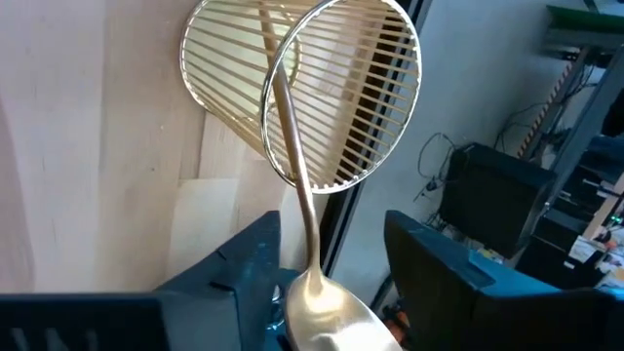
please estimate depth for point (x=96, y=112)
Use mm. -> I'd say 161 mm.
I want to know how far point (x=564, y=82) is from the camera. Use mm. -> Maybe 2203 mm.
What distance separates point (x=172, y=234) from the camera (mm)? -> Roughly 216 mm from the viewpoint.
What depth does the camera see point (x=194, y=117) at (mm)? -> I'd estimate 192 mm.
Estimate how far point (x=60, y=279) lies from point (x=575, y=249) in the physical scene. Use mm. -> Around 3231 mm.
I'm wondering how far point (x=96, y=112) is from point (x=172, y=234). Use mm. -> Around 93 mm, point to point.
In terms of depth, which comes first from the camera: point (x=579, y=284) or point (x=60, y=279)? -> Should be point (x=60, y=279).
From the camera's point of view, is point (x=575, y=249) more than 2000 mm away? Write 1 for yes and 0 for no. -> 1
